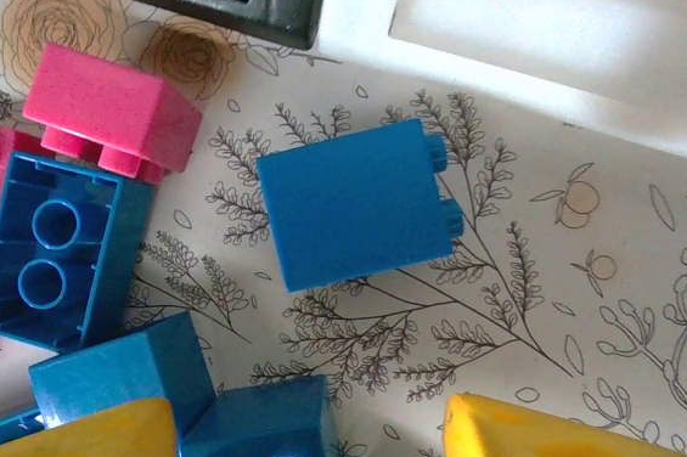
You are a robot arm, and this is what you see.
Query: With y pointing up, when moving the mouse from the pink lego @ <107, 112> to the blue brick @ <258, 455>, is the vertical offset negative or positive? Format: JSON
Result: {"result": "negative"}
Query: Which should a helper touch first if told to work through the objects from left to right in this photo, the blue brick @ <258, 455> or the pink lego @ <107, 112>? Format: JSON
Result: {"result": "the pink lego"}
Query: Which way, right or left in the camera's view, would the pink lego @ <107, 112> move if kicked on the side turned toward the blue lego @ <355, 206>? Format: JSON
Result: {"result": "left"}
